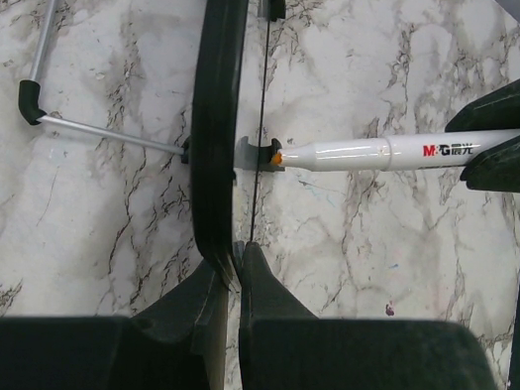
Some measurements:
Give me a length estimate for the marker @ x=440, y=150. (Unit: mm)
61 mm
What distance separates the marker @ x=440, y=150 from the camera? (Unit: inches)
4.1 in
